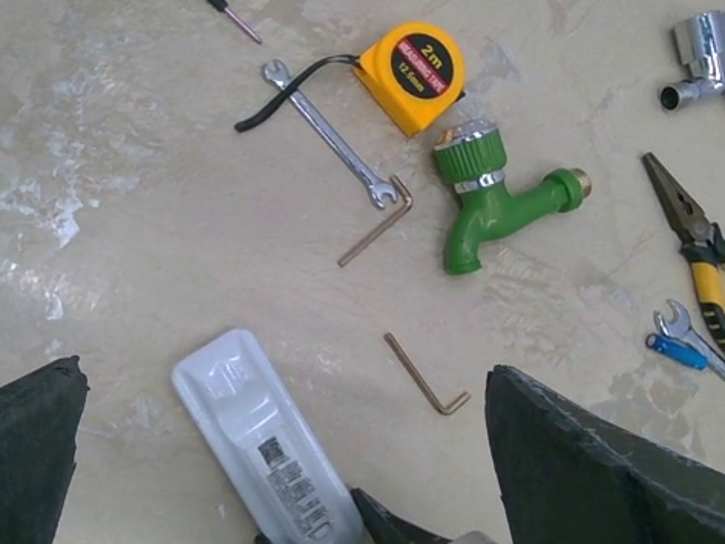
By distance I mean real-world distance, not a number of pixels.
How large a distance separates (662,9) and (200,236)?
1.195 ft

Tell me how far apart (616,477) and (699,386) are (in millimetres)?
417

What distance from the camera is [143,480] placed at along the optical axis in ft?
1.09

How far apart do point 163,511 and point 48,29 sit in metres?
0.26

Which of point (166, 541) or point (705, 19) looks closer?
point (166, 541)

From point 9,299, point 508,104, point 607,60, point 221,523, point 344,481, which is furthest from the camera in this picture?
point 607,60

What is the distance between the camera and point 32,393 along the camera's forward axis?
0.378ft

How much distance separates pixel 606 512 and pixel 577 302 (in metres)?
0.35

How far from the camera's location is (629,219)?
1.467 feet

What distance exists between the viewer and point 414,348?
38.8 centimetres

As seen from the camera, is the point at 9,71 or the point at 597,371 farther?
the point at 597,371

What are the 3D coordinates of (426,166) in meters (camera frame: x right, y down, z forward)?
(0.038, -0.064, 0.402)

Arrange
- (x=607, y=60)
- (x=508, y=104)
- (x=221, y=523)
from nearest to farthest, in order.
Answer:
(x=221, y=523) < (x=508, y=104) < (x=607, y=60)

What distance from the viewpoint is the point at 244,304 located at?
0.36 metres

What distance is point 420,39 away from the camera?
0.39 m

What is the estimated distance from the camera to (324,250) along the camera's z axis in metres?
0.38

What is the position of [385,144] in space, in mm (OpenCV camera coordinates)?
(13, -76, 394)

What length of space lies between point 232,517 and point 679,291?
324mm

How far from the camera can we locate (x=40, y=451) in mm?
116

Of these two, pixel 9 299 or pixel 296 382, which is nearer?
pixel 9 299

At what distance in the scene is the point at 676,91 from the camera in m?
0.45

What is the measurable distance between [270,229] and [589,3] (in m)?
0.27

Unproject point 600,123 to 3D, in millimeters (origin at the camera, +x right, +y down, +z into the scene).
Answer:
(157, -99, 447)
